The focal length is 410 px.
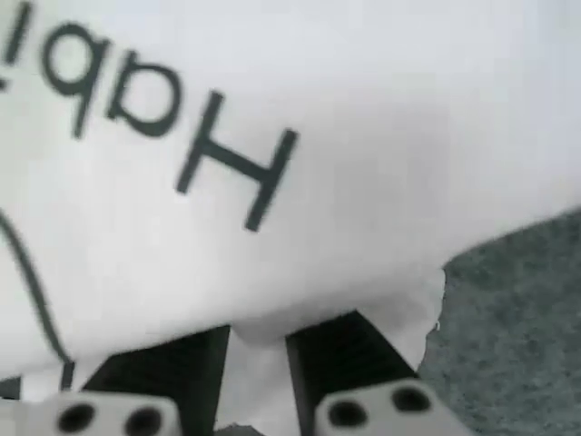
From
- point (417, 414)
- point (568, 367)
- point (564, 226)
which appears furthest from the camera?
point (568, 367)

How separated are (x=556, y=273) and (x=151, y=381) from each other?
4.76 inches

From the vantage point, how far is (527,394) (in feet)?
0.540

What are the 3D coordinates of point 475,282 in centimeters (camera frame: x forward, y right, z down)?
(13.6, 6.2, 2.3)

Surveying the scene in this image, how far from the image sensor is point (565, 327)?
0.461 feet

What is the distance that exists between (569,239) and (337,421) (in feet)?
0.301

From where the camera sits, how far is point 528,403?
167 millimetres

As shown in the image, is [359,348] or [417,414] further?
[359,348]

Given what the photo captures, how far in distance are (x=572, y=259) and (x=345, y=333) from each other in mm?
78

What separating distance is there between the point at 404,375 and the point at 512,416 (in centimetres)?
12.7

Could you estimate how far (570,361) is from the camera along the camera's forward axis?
0.491ft

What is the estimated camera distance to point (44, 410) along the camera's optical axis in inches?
2.84

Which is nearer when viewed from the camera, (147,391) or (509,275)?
(147,391)

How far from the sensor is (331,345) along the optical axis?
9.4 cm

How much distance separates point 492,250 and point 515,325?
36 mm

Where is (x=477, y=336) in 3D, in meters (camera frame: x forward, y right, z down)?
(0.150, 0.070, 0.045)

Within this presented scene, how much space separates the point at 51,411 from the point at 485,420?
0.175 m

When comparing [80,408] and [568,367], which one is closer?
[80,408]

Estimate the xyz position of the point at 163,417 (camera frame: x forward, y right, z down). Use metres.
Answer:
(0.072, -0.021, 0.035)

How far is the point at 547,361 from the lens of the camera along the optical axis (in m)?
0.152

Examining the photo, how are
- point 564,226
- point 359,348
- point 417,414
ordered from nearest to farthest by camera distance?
point 417,414
point 359,348
point 564,226

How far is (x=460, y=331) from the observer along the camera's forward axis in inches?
5.93

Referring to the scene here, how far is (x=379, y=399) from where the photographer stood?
0.075m
